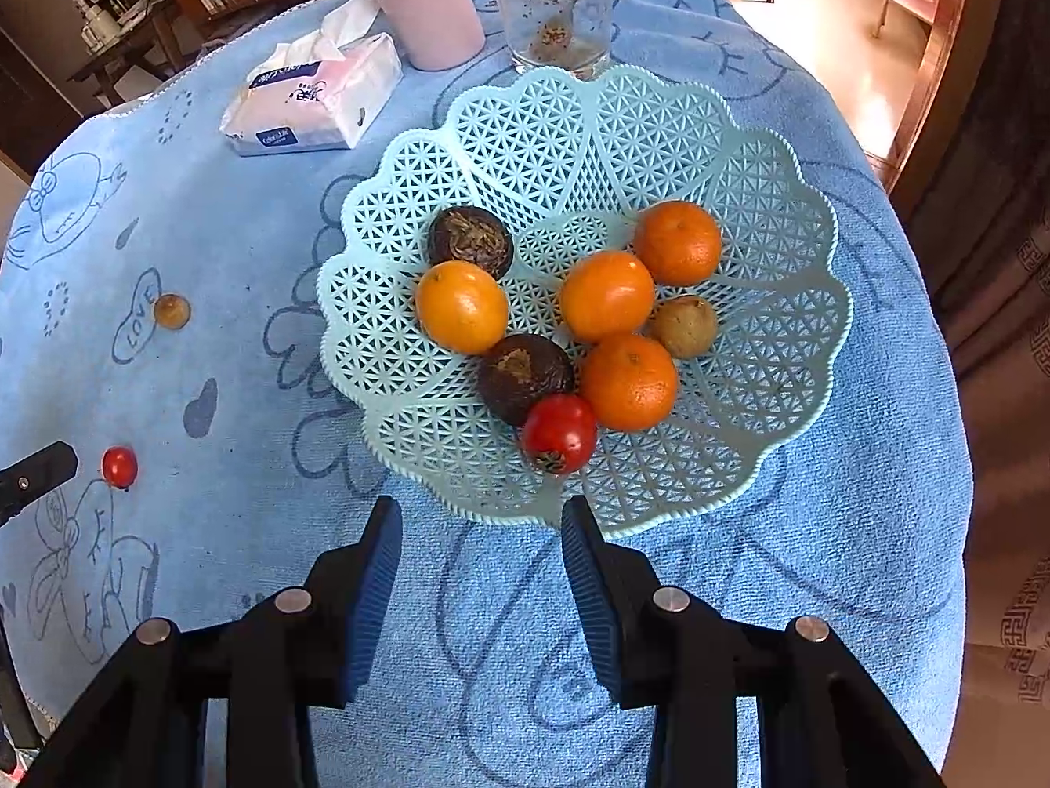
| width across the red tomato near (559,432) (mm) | 27 |
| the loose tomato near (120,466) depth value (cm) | 25.0 |
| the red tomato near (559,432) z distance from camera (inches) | 6.5 |
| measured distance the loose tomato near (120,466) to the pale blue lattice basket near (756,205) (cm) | 39.0 |
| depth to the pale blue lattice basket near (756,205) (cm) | 17.8 |
